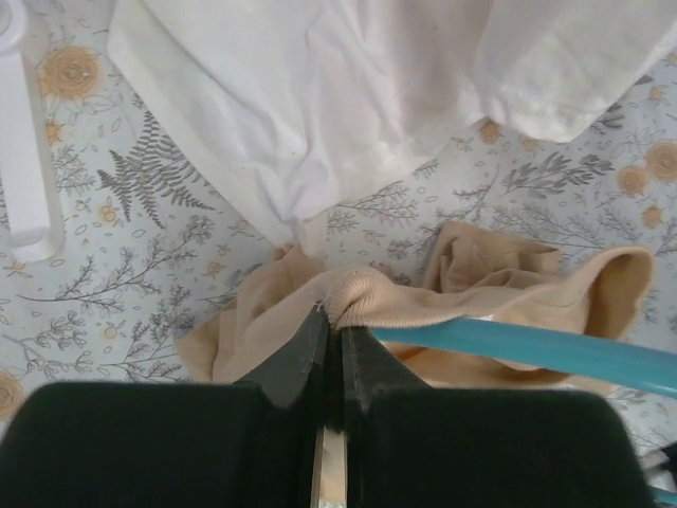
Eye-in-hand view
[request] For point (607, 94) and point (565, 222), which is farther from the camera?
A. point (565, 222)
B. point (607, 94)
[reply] A. point (565, 222)
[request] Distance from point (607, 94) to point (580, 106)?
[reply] 1.2 cm.
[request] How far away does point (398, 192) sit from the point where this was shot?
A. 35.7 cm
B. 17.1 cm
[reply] A. 35.7 cm
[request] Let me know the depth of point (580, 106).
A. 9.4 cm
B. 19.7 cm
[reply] B. 19.7 cm
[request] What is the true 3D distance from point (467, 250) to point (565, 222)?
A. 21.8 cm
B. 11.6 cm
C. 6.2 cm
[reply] B. 11.6 cm
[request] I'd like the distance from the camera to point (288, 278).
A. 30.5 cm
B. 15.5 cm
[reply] A. 30.5 cm
